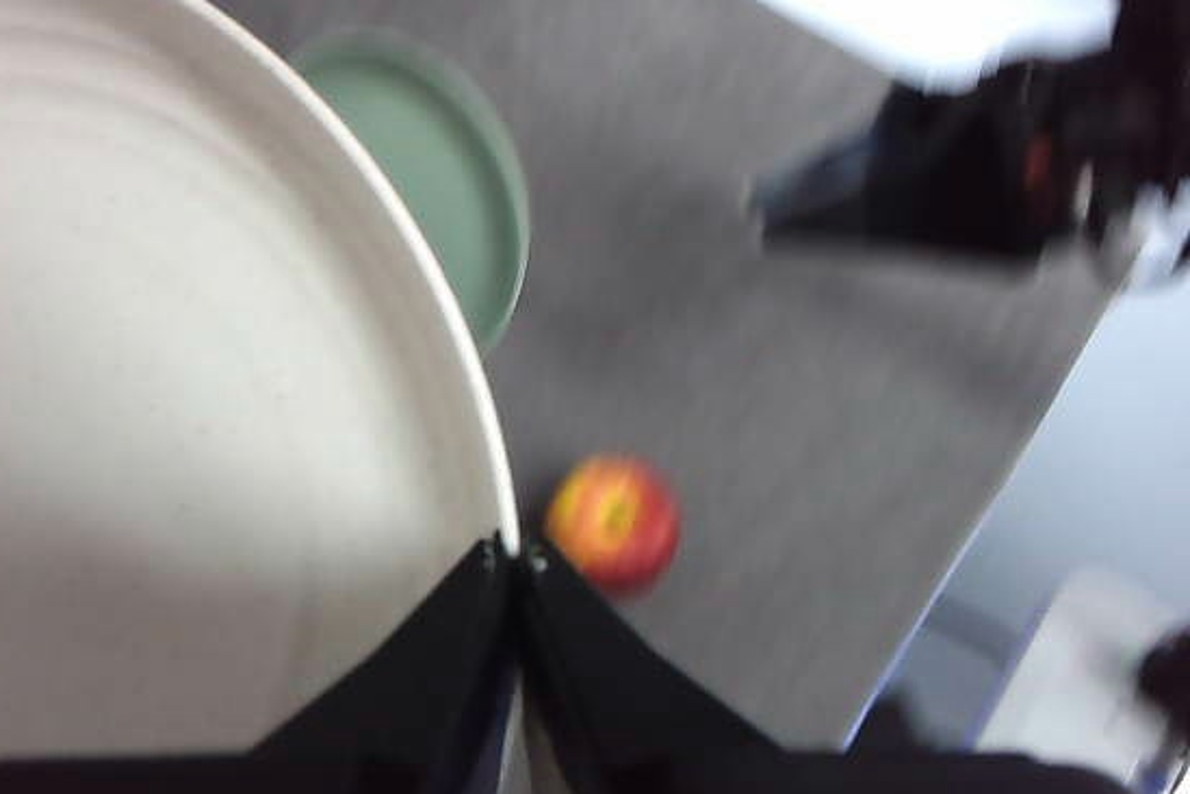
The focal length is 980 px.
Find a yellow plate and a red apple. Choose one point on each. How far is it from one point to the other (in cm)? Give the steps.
Yellow plate: pixel (85, 387), depth ≈ 16.4 cm
Red apple: pixel (614, 521), depth ≈ 49.4 cm
Difference across the image ≈ 14.3 cm
Depth difference = 49.4 − 16.4 = 33.0 cm
Distance = √(difference across the image² + depth difference²) = √(14.3² + 33.0²) = 36.0 cm
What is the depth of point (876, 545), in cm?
58.7
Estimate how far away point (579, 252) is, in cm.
69.8
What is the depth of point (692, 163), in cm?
76.8
